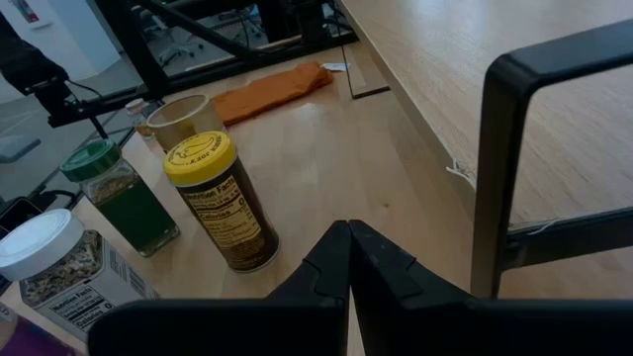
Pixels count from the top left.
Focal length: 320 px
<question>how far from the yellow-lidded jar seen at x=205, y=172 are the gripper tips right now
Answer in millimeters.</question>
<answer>Looks like 131 mm.</answer>
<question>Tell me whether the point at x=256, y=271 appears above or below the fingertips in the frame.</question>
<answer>In the frame, the point at x=256, y=271 is below the fingertips.</answer>
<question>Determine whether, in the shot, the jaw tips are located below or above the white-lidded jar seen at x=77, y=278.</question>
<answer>The jaw tips appear above the white-lidded jar seen at x=77, y=278 in the shot.</answer>
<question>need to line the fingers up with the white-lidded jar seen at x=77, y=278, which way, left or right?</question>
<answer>Left.</answer>
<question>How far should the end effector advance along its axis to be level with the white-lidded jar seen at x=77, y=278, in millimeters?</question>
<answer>About 62 mm, forward only.</answer>
